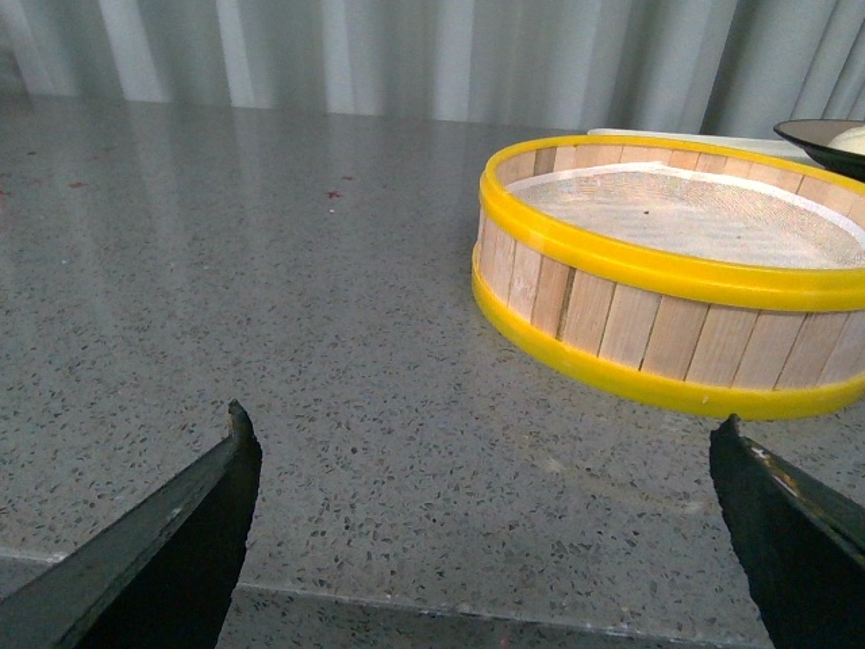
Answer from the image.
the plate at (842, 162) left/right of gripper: right
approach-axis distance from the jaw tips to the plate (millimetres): 260
